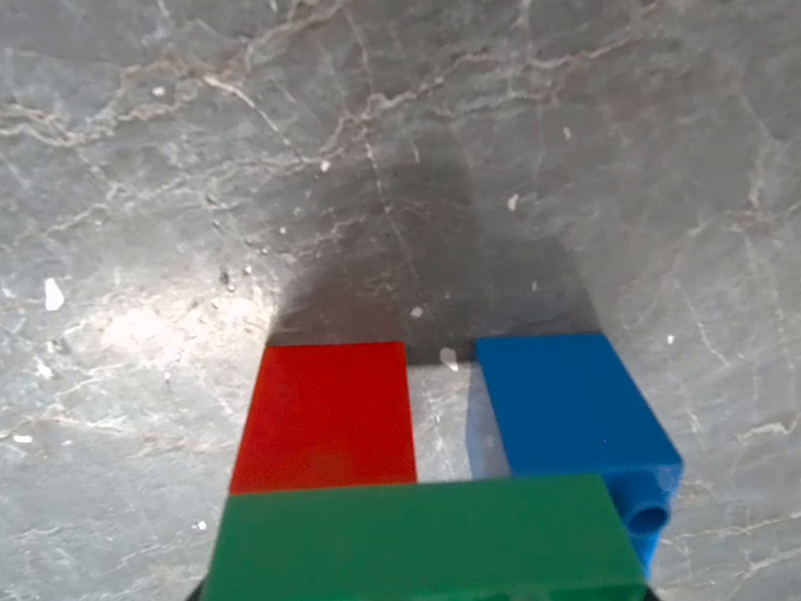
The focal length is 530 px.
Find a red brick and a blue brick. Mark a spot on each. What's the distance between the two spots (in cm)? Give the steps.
Red brick: pixel (325, 416), depth: about 10.4 cm
Blue brick: pixel (577, 407), depth: about 10.7 cm
Difference in the image plane: about 5.0 cm
Depth difference = 10.7 - 10.4 = 0.3 cm
Total distance = sqrt(difference in the image plane^2 + depth difference^2) = sqrt(5.0^2 + 0.3^2) = 5.0 cm
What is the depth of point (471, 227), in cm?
10.8
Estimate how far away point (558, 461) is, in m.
0.10
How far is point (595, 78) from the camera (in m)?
0.10
